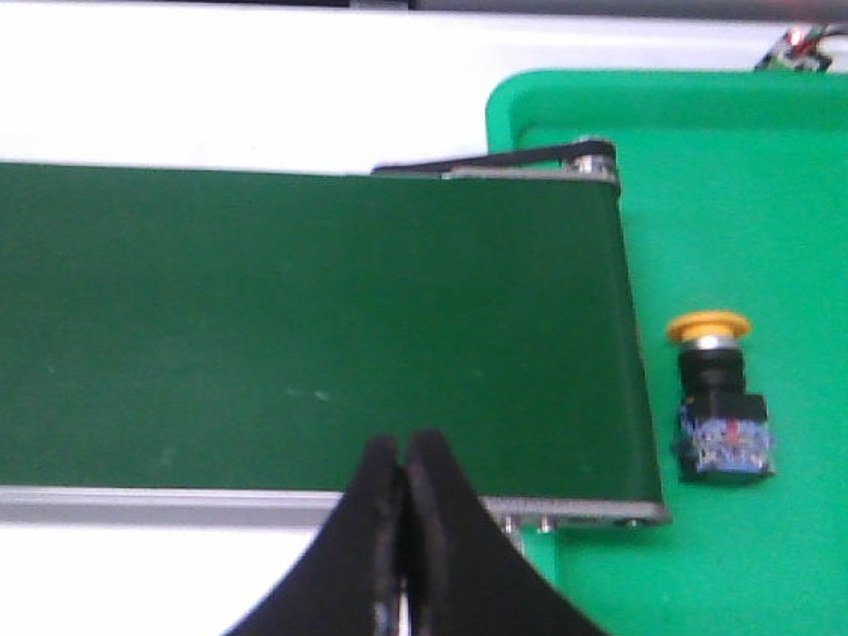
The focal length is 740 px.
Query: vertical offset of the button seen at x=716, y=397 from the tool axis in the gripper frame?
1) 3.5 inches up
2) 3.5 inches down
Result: 2)
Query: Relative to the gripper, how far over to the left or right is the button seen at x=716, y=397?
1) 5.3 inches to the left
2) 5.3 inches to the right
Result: 2)
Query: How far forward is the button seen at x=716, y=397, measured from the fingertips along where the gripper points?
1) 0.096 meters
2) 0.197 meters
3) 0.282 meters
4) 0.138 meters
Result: 2)
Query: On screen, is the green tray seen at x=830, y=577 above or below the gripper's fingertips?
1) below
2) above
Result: 1)
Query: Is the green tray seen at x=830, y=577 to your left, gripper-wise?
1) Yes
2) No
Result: 2)
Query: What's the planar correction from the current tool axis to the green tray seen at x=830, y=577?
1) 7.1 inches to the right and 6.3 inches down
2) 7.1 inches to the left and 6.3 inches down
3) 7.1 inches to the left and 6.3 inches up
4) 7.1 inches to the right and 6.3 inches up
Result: 1)
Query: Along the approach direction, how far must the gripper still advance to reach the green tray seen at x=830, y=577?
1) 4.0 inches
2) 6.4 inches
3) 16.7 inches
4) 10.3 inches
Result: 2)
